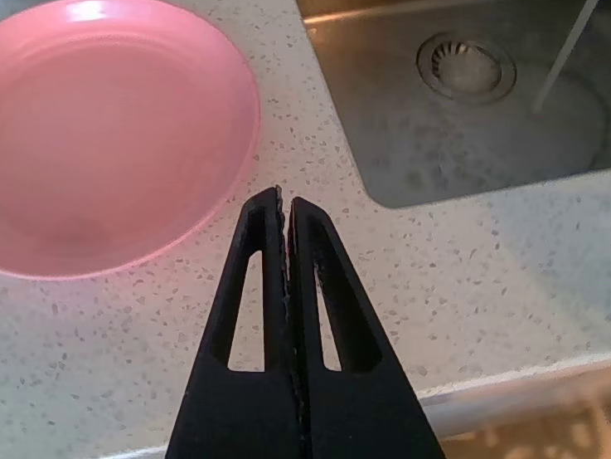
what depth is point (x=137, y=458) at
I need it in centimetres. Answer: 25 centimetres
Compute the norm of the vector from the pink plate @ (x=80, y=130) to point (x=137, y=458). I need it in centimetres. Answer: 20 centimetres
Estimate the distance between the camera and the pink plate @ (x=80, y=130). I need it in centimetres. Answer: 33 centimetres
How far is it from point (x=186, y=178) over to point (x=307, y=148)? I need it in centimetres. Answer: 8 centimetres
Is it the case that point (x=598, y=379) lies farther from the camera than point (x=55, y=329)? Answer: Yes
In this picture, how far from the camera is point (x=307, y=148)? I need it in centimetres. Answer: 34 centimetres
